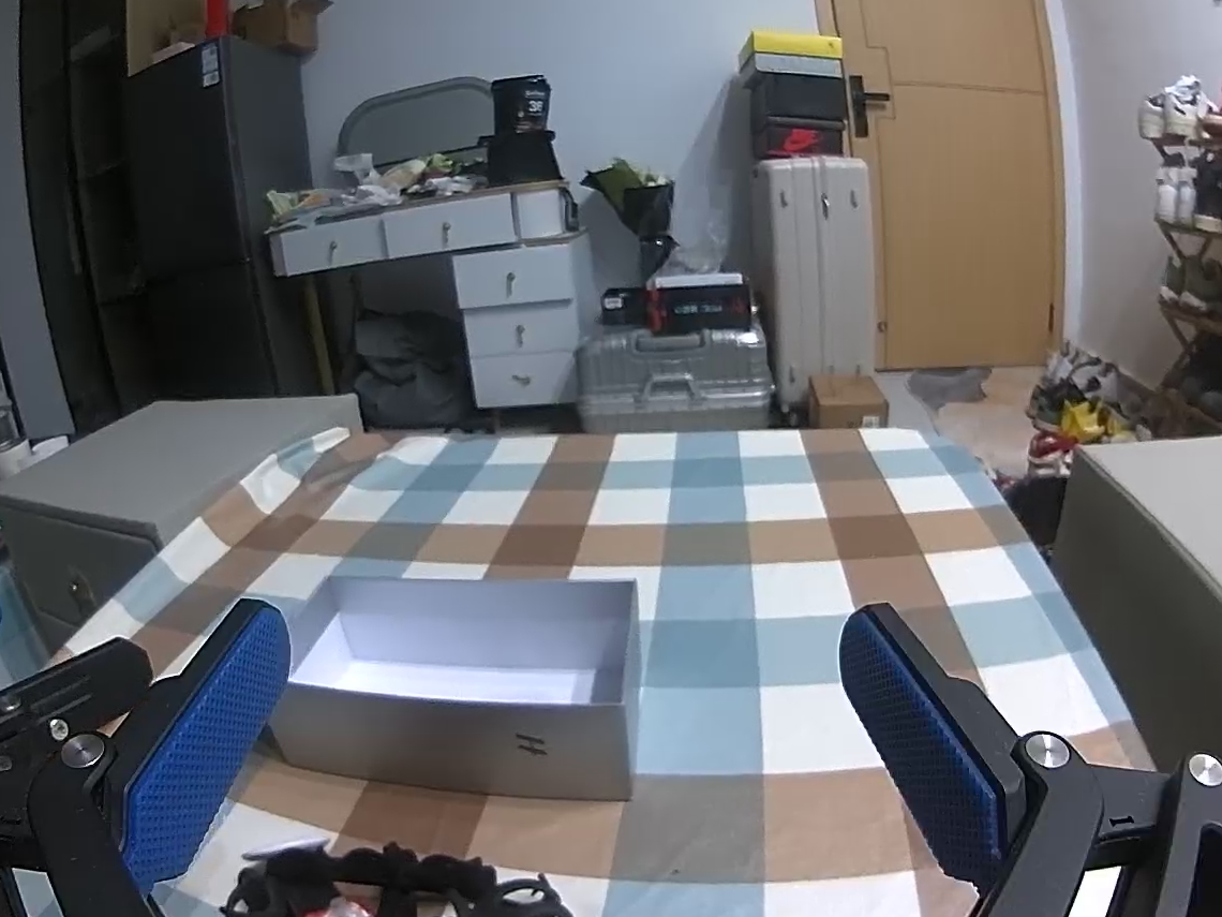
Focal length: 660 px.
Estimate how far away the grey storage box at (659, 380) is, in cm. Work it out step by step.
Physical size ≈ 46.7 cm
Opposite edges: (579, 386), (770, 372)
Size in pixels = √((770 − 579)² + (386 − 372)²) = 192 px
Depth = focal length × physical size ÷ size in pixels = 660 × 46.7 ÷ 192 = 160.5 cm
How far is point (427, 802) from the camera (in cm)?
27.4
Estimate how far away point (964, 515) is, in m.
0.45
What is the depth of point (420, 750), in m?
0.27
